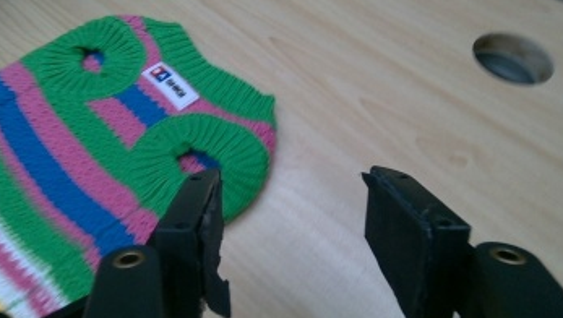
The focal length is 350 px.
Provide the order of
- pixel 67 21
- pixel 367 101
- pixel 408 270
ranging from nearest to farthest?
pixel 408 270, pixel 367 101, pixel 67 21

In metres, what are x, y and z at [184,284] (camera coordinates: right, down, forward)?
(-0.019, 0.025, 0.069)

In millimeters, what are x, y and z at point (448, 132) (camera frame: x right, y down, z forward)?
(93, -15, 202)

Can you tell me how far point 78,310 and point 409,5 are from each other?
27.6 cm

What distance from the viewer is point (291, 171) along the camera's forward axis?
7.27 inches

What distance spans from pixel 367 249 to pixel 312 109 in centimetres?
8.5

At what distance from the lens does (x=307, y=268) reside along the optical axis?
0.158 meters

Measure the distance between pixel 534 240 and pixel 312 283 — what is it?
10.8 centimetres

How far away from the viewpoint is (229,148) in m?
0.181

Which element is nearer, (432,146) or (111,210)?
(111,210)

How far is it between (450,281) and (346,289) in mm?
89

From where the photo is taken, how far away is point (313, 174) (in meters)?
0.184

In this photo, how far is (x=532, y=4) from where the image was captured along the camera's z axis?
26.5 cm

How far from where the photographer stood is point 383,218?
0.090 meters

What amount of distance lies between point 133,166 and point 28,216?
5.2 centimetres

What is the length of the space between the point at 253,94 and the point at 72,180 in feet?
0.343

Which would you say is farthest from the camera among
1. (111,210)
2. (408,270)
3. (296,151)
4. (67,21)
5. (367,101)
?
(67,21)

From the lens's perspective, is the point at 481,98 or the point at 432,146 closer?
the point at 432,146

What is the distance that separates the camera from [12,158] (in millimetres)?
172

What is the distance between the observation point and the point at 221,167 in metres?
0.177

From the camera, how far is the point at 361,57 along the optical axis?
231mm

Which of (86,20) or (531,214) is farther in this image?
(86,20)

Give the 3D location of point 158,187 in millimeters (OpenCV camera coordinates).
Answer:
(-59, 14, 166)
